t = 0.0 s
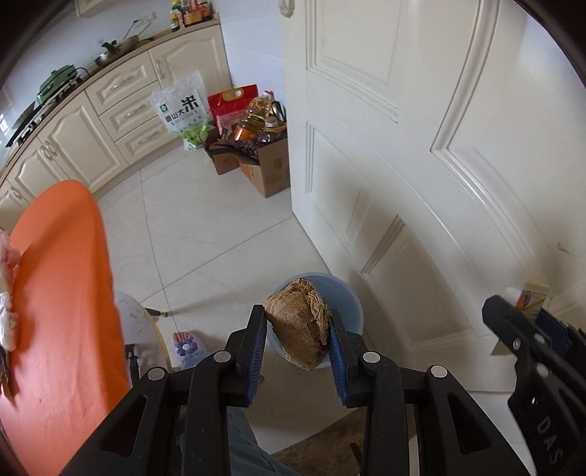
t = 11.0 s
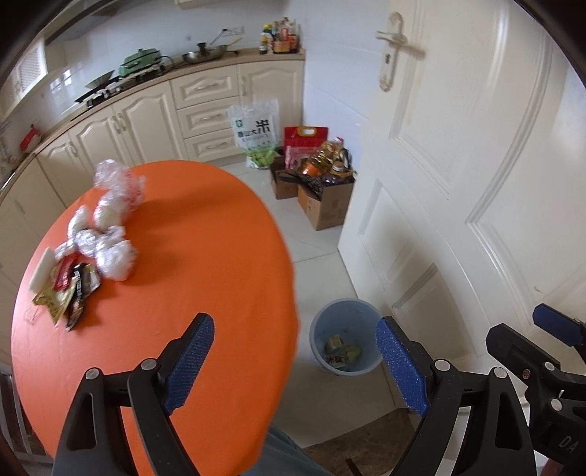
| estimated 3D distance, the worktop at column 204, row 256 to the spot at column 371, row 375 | 32 inches |
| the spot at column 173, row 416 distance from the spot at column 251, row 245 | 8 inches |
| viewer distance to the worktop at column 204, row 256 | 9 inches |
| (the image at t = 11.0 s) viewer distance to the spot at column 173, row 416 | 6 inches |
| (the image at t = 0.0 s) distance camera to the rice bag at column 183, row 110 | 38 inches |
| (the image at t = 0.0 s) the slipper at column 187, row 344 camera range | 27 inches |
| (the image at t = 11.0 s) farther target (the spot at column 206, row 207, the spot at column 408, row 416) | the spot at column 408, row 416 |
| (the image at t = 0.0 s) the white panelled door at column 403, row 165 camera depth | 11 inches |
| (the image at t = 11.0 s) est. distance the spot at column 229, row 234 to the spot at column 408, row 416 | 37 inches |
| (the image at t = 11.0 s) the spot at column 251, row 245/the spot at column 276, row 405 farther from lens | the spot at column 251, row 245 |
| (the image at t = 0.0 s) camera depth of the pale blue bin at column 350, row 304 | 23 inches |
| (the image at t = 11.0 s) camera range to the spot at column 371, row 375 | 30 inches |
